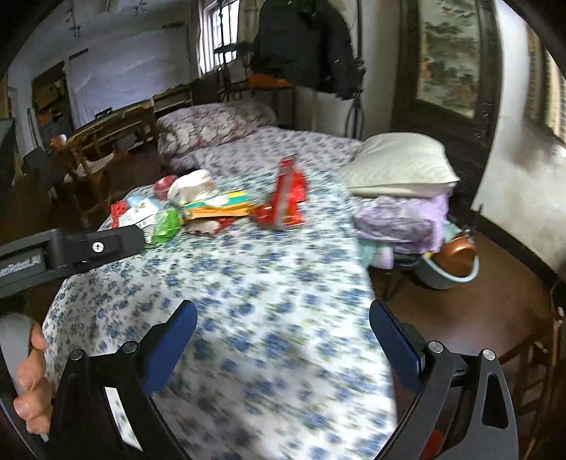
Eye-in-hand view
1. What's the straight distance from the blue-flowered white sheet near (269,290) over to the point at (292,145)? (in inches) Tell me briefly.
Approximately 44.1 in.
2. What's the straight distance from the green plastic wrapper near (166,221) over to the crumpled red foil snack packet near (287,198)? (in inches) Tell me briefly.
Approximately 7.1 in.
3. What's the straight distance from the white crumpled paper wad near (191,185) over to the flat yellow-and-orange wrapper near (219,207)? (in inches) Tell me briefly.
Approximately 4.1 in.
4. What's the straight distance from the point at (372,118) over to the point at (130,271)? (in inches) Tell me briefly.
Approximately 57.0 in.
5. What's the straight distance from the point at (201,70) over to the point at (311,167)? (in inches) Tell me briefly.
Approximately 106.7 in.
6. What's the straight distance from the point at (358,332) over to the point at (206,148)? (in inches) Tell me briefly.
Approximately 49.4 in.
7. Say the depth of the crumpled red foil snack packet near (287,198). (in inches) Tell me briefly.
About 11.3 in.
